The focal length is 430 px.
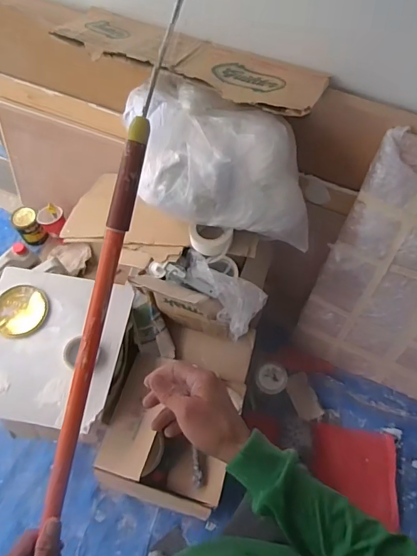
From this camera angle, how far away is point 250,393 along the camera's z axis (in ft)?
5.092

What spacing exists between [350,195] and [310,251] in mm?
258

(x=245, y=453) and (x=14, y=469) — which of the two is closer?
(x=245, y=453)

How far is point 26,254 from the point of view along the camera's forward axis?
1.516m

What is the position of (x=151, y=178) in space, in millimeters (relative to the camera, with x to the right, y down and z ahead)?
(-130, -226, 979)

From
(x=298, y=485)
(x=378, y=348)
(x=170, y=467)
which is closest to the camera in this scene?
(x=298, y=485)

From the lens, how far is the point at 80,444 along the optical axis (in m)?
1.436

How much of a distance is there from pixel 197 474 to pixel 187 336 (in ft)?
1.287

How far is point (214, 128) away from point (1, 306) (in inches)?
30.98

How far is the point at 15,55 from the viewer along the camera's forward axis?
1374 millimetres

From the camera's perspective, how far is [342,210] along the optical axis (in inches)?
50.21

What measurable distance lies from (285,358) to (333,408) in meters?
0.228

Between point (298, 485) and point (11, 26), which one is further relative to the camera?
point (11, 26)

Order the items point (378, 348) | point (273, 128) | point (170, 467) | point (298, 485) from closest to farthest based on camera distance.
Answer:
point (298, 485) → point (273, 128) → point (170, 467) → point (378, 348)

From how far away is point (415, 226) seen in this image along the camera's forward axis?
1.111 metres

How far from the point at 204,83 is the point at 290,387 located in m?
1.029

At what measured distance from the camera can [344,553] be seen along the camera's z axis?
401 mm

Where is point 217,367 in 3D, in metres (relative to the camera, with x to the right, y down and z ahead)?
(0.029, 0.285, 1.401)

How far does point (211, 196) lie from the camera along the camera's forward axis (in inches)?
39.13

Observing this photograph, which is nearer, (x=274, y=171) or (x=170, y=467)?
(x=274, y=171)

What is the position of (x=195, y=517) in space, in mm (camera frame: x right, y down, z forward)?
(-37, 728, 1363)

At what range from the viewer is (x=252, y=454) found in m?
0.431

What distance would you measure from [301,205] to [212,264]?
271 millimetres
